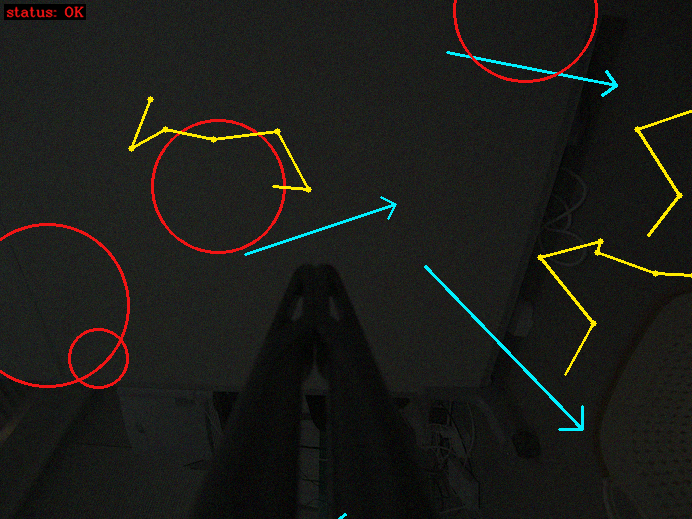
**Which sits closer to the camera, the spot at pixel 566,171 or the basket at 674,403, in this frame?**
basket at 674,403

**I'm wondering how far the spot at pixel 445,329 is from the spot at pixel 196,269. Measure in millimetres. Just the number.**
615

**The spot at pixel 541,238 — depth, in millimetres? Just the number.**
855

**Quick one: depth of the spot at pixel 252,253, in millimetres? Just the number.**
760

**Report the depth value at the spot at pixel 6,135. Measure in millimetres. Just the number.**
603

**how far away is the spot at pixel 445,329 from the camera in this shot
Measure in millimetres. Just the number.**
891

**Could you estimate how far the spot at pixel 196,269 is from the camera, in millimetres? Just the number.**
771

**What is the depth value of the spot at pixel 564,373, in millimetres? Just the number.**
768

